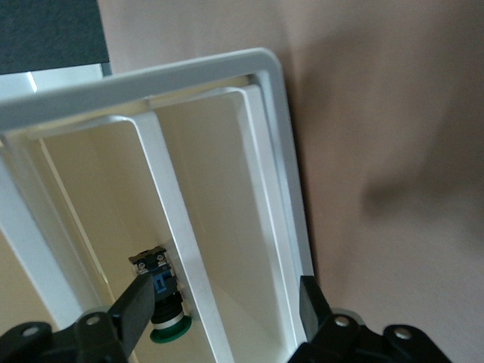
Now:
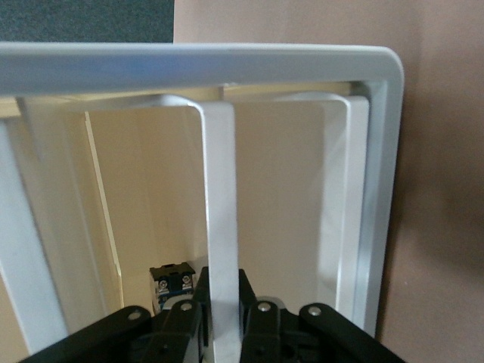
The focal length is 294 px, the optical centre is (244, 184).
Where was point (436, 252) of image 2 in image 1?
[331, 188]
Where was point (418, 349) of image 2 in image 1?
[339, 263]
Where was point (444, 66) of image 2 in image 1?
[303, 53]
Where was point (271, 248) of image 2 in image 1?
[227, 220]
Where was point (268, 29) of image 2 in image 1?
[186, 37]
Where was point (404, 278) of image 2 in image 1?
[319, 213]
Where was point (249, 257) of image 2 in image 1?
[213, 233]
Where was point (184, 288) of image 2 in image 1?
[159, 265]
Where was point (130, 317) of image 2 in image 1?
on the gripper
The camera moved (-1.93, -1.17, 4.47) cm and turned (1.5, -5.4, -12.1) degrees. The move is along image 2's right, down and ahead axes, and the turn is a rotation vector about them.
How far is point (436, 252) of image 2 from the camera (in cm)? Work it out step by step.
Same point in image 1: (331, 188)
Lens distortion: small
Corrected for the turn = (331, 188) rotated by (-1.5, 5.4, 12.1) degrees = (358, 218)
Shift in x = 358 - 436 = -78 px
Pixels from centre = 358 - 244 = 114 px
Depth = (focal length * move right - pixels from centre * move ahead) / shift = (294 * (-1.93) - 114 * 4.47) / (-78) = (-567.42 - 509.58) / (-78) = -1077 / (-78) = 13.8 cm
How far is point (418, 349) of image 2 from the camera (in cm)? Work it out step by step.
Same point in image 1: (339, 263)
Lens distortion: small
Corrected for the turn = (339, 263) rotated by (-1.5, 5.4, 12.1) degrees = (351, 296)
Shift in x = 351 - 418 = -67 px
Pixels from centre = 351 - 244 = 107 px
Depth = (focal length * move right - pixels from centre * move ahead) / shift = (294 * (-1.93) - 107 * 4.47) / (-67) = (-567.42 - 478.29) / (-67) = -1045.71 / (-67) = 15.6 cm
